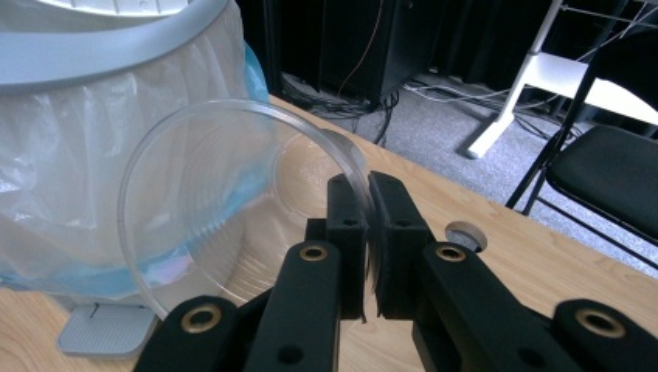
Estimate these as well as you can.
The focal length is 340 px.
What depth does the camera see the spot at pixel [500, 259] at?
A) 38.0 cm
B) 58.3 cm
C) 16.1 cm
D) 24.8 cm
A)

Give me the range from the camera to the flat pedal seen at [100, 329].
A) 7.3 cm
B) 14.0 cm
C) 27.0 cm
C)

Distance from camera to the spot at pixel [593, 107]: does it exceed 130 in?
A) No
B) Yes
A)

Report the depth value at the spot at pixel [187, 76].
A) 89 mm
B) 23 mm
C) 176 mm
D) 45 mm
C)

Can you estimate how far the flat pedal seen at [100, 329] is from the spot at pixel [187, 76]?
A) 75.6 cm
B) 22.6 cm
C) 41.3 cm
B)

